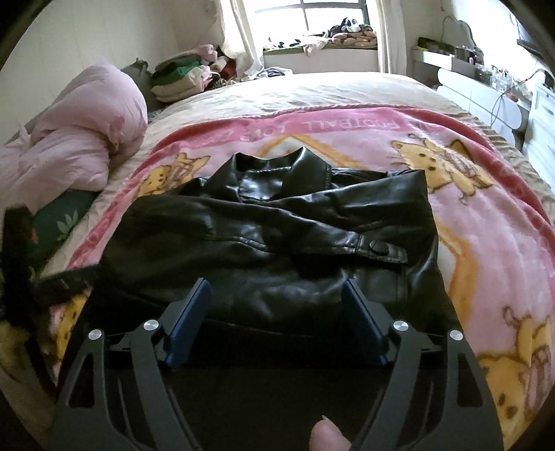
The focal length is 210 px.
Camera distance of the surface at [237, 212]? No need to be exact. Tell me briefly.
240 mm or so.
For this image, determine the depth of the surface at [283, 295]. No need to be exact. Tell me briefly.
The camera is 156 mm from the surface at [283, 295].
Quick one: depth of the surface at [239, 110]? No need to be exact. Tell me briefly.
About 740 mm.
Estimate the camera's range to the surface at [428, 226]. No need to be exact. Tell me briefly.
174 mm from the camera.
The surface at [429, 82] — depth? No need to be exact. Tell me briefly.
It's roughly 1533 mm from the lens.
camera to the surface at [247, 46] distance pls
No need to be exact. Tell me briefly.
Roughly 1710 mm from the viewpoint.
